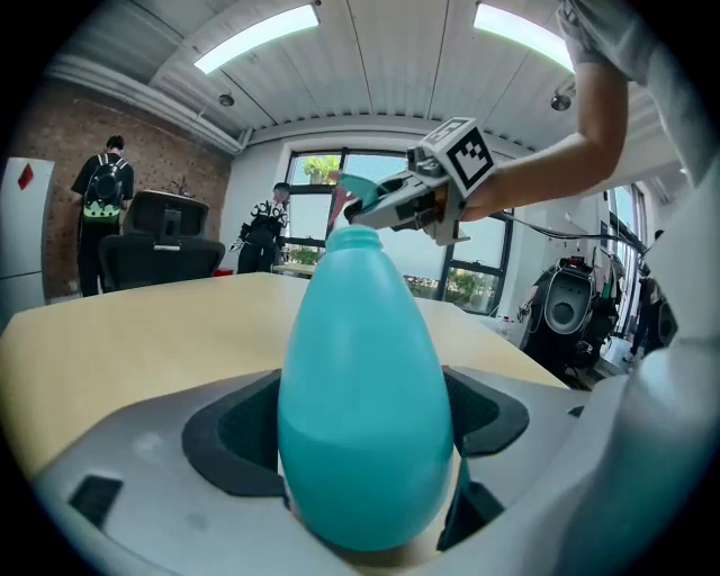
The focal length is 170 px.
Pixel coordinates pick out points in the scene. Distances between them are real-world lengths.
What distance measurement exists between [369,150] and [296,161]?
1.249 meters

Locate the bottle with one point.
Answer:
(363,394)

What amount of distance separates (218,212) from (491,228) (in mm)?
4115

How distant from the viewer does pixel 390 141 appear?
6.175 ft

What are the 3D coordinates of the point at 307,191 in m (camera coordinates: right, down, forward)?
(-0.901, -1.535, 2.465)

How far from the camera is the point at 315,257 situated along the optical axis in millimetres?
2622

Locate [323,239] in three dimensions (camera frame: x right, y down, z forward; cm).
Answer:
(-62.9, -75.0, 257.3)

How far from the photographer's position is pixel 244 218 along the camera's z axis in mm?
2335

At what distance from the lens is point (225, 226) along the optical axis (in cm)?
237.4

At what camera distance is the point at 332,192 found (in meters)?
2.411

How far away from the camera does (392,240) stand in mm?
2349

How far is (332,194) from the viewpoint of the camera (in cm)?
241.8

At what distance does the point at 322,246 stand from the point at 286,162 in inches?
62.40

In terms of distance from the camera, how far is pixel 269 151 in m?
2.091
